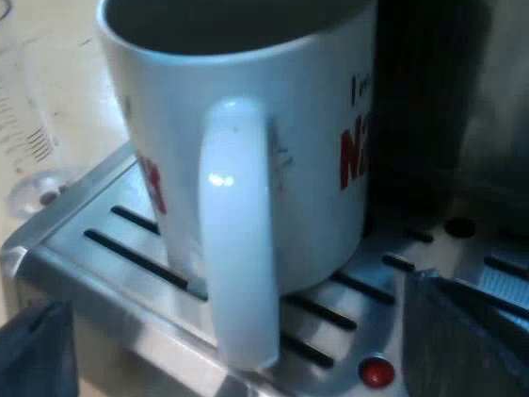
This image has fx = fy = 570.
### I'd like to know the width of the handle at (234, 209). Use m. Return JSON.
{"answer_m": 0.016}

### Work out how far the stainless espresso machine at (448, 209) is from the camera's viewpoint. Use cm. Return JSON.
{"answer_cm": 22.6}

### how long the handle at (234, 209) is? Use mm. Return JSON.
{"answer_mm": 70}

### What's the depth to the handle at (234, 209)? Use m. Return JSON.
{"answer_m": 0.130}

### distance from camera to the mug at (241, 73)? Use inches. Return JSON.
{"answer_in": 5.5}

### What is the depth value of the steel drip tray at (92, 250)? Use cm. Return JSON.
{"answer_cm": 23.1}

